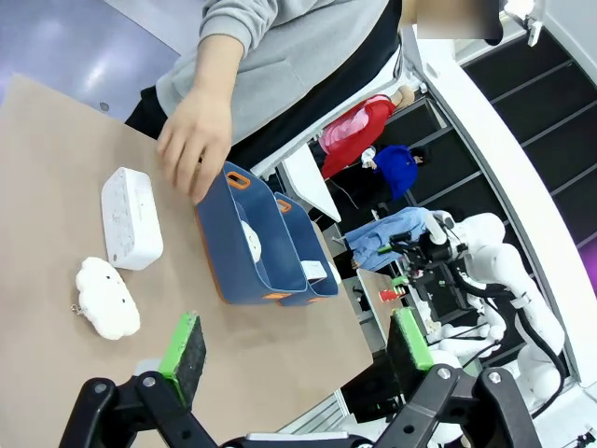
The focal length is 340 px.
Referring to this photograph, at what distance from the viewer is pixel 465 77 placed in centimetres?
419.9

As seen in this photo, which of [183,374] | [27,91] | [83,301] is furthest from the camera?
[27,91]

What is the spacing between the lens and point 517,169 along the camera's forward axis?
12.291 feet

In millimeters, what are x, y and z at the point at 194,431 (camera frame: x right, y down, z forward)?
(-27, 52, 73)

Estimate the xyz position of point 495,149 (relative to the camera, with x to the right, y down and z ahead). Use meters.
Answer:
(2.641, -1.059, 3.912)

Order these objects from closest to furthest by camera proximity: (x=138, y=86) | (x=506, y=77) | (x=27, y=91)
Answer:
(x=27, y=91), (x=138, y=86), (x=506, y=77)

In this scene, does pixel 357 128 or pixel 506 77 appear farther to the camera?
pixel 506 77

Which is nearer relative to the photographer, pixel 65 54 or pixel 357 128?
pixel 65 54

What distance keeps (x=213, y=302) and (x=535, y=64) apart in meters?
5.458

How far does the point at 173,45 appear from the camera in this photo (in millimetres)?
2884

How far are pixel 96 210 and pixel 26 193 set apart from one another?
0.113 metres

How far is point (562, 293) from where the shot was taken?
3264 millimetres

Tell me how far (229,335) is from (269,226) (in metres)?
0.309

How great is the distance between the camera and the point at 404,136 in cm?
462.7

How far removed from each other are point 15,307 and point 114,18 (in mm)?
2961

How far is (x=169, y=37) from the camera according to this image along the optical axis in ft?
9.127

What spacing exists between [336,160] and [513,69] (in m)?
3.512

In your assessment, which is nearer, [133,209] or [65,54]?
[133,209]

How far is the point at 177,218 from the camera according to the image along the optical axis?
585mm

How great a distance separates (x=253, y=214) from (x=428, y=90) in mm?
4678

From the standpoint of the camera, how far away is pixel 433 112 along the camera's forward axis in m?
4.454

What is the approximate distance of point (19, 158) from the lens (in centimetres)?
32.2

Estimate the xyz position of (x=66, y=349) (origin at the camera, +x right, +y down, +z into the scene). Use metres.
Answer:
(-0.253, 0.132, 0.293)
